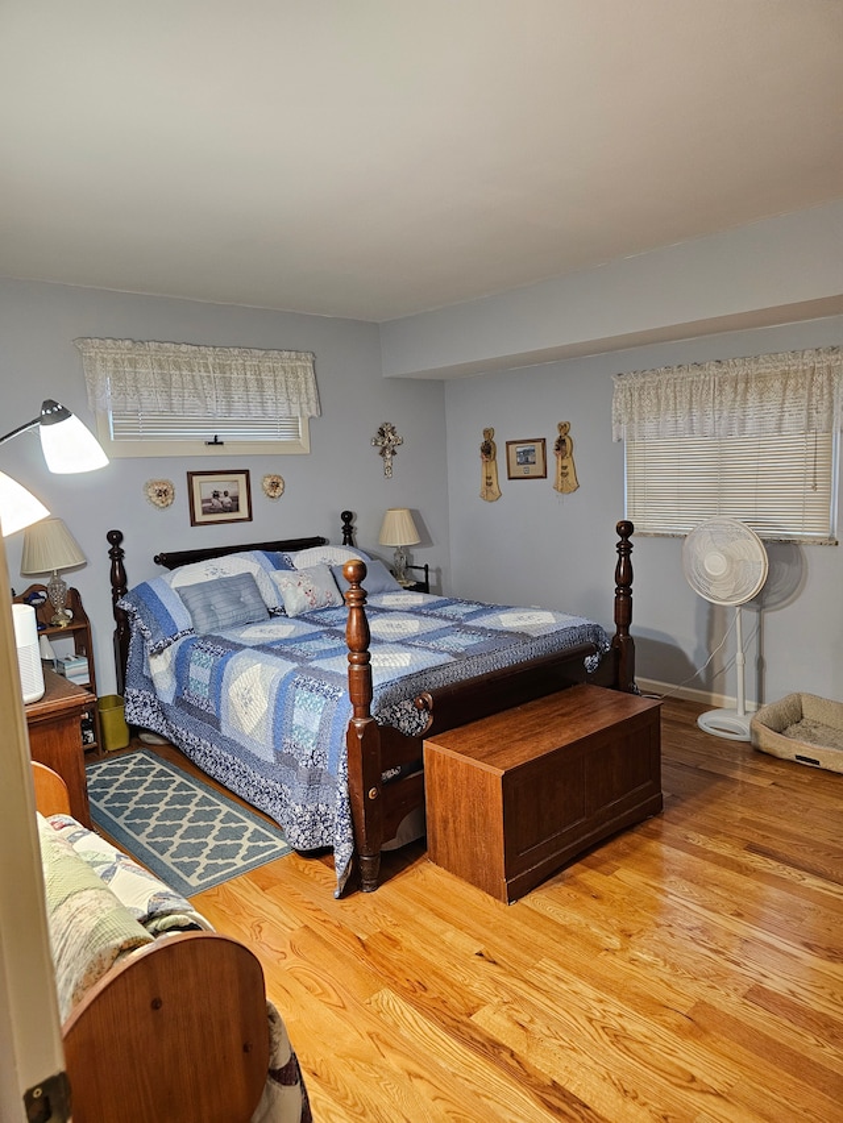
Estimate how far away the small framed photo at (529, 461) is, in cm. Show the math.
Endpoints: (526, 439), (526, 480)
True span ≈ 28.6 cm
Apparent span = 480 - 439 = 41 px
Focal length ≈ 760 px
Depth = focal length × true span / apparent span = 760 × 28.6 / 41 = 530.1 cm
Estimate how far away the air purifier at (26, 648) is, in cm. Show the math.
Endpoints: (23, 604), (34, 702)
True span ≈ 30.4 cm
Apparent span = √((34 - 23)² + (702 - 604)²) = 99 px
Depth = focal length × true span / apparent span = 760 × 30.4 / 99 = 233.4 cm
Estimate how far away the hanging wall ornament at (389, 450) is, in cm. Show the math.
Endpoints: (397, 430), (383, 475)
True span ≈ 33.4 cm
Apparent span = √((397 - 383)² + (475 - 430)²) = 47 px
Depth = focal length × true span / apparent span = 760 × 33.4 / 47 = 540.1 cm
